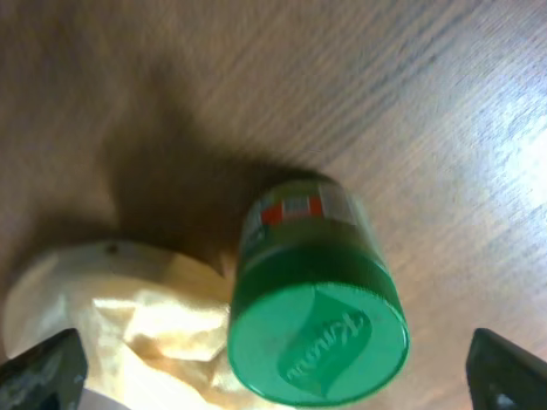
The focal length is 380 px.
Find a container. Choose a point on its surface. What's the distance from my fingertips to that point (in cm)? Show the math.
Where the fingertips would meet: at (279, 349), depth: about 9.5 cm
Container: at (319, 332), depth: about 12.9 cm
Ahead = object depth - fingertip depth = 12.9 - 9.5 = 3.4 cm
Right of the fingertips: about 1.3 cm
Down from the fingertips: about 0.7 cm
Distance = sqrt(ahead^2 + right^2 + down^2) = sqrt(3.4^2 + 1.3^2 + 0.7^2) = 3.7 cm
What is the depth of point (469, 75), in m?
0.166
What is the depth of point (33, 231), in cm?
20.8
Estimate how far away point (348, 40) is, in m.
0.160
